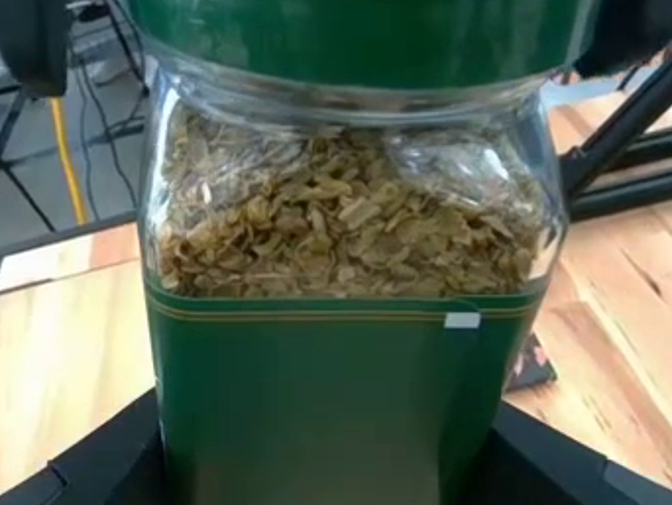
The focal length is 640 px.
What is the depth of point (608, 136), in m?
0.493
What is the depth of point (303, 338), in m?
0.071
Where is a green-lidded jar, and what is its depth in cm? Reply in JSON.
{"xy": [356, 223], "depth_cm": 6.4}
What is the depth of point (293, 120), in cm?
6.3
